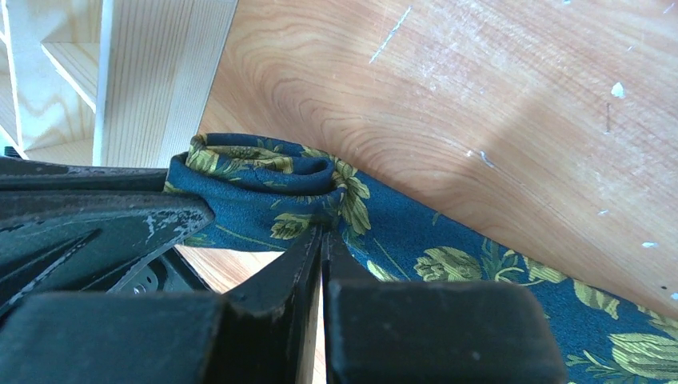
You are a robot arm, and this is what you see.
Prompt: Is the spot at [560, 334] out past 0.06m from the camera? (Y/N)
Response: Y.

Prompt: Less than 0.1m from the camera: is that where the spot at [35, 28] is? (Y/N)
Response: N.

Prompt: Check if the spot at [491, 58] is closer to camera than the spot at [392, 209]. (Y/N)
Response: Y.

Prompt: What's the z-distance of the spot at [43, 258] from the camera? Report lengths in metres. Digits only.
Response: 0.102

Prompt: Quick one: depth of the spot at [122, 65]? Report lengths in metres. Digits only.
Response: 0.133

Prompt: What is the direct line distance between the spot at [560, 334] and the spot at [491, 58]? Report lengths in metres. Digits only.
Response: 0.095

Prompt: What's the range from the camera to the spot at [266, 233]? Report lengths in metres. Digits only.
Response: 0.132

